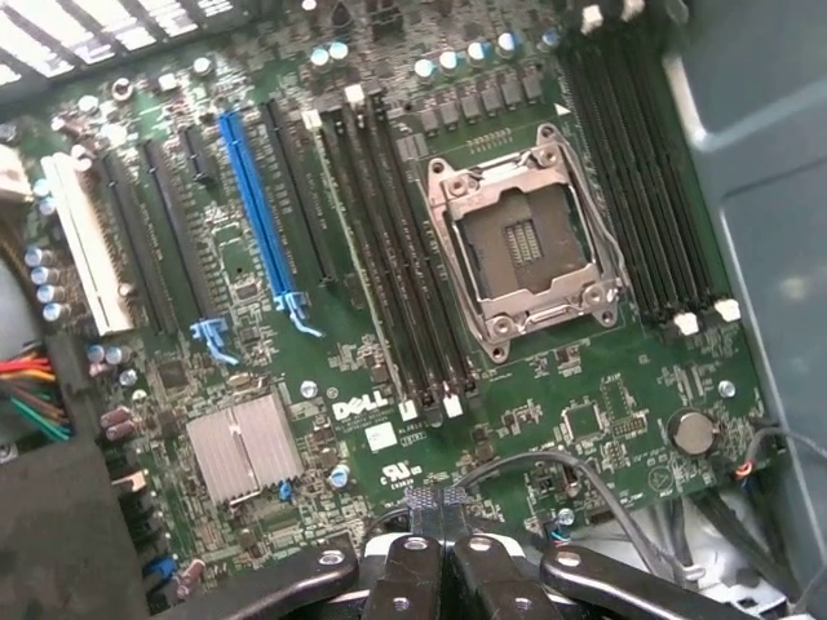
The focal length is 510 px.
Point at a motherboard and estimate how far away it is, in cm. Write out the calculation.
Position in the image: (363, 251)
Edge pixels: (85, 351), (700, 194)
Size in pixels = √((700 - 85)² + (351 - 194)²) = 635 px
Actual size ≈ 30.8 cm
Distance from the camera = focal length · actual size / size in pixels = 510 · 30.8 / 635 = 24.7 cm
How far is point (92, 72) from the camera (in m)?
0.244
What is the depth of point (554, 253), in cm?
24.6
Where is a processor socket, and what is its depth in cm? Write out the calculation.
Position in the image: (530, 248)
Edge pixels: (499, 157), (555, 323)
Size in pixels = √((555 - 499)² + (323 - 157)²) = 175 px
Actual size ≈ 8.4 cm
Distance from the camera = focal length · actual size / size in pixels = 510 · 8.4 / 175 = 24.5 cm
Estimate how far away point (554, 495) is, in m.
0.250
